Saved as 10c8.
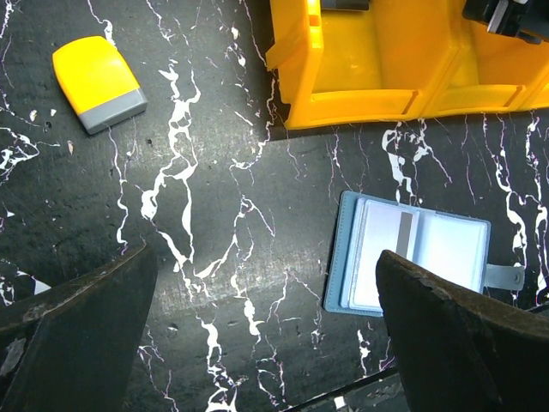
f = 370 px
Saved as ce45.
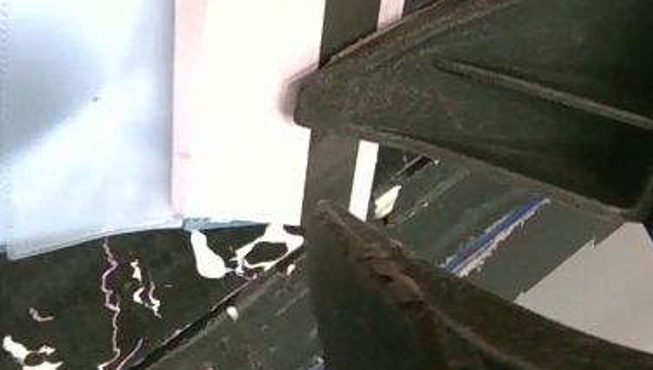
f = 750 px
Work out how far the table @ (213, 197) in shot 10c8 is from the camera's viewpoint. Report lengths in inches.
11.0 inches
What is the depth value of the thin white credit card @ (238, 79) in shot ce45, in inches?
7.5 inches
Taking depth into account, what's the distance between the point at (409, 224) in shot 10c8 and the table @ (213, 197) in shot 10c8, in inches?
7.0 inches
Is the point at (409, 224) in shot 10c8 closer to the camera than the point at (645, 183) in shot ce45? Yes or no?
no
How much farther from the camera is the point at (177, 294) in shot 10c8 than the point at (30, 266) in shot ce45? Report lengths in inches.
2.5 inches
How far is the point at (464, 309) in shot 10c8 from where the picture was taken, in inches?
3.3 inches
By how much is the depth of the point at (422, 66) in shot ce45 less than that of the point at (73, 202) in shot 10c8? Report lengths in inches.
2.5 inches
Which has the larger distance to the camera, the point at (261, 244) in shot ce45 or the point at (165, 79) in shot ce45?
the point at (261, 244) in shot ce45
